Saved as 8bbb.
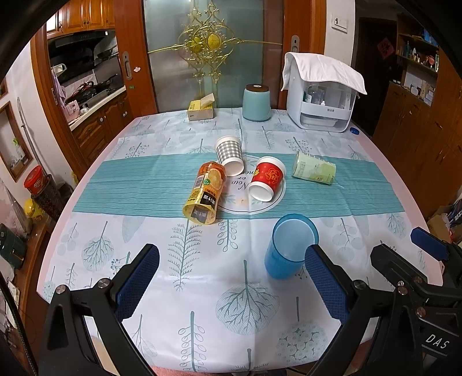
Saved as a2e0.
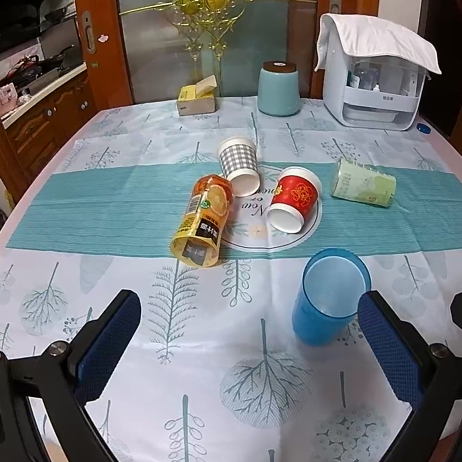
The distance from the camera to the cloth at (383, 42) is 17.4 inches.
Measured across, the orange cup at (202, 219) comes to 2.1 inches.
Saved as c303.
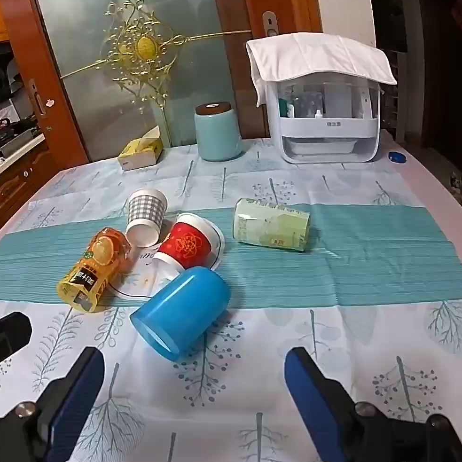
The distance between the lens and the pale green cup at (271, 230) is 14.7 inches.
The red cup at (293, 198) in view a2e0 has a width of 2.6 inches.
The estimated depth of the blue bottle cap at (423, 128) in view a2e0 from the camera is 25.7 inches.
